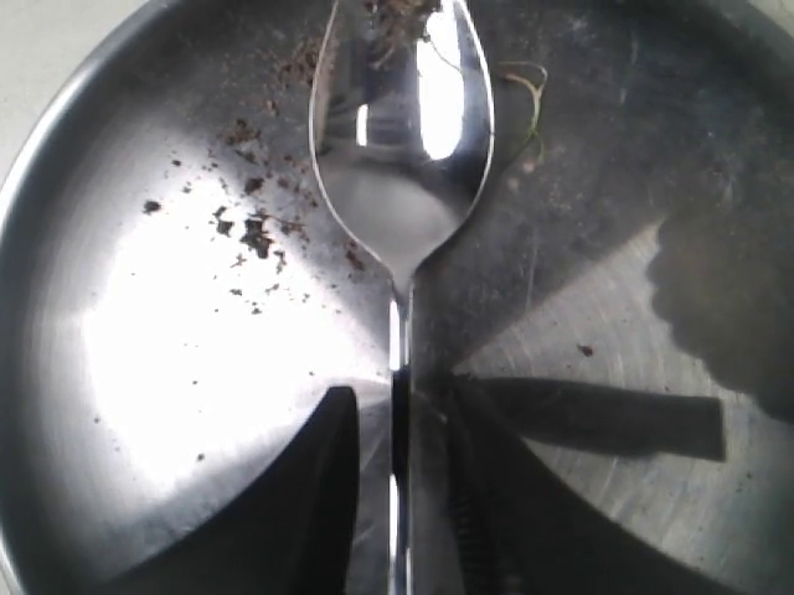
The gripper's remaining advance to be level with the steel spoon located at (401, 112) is 2.8 cm.
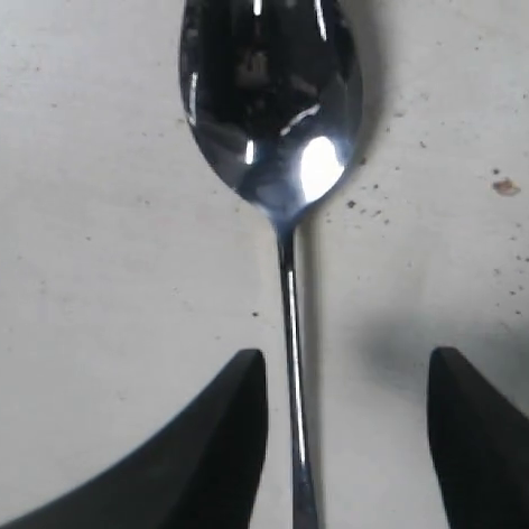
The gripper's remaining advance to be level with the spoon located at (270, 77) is 1.8 cm.
